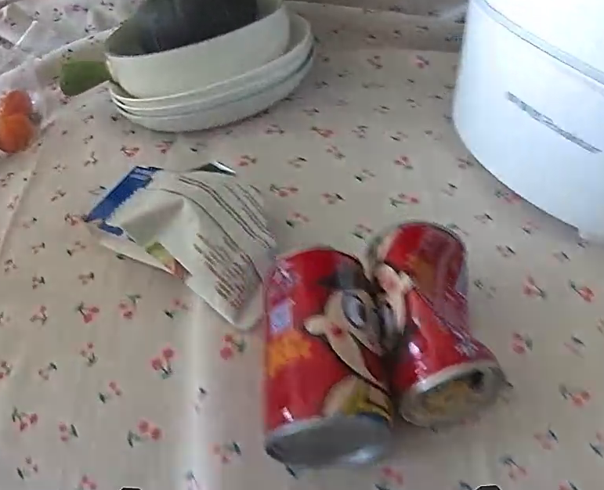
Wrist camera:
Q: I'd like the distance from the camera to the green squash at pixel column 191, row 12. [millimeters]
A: 329
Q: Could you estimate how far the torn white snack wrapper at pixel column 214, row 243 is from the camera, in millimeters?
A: 247
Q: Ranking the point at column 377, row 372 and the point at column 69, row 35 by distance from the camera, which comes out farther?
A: point at column 69, row 35
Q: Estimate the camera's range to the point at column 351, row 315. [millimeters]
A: 191
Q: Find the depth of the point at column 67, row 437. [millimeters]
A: 217
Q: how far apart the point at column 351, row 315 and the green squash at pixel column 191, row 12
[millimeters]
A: 269
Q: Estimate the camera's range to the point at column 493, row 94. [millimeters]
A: 281
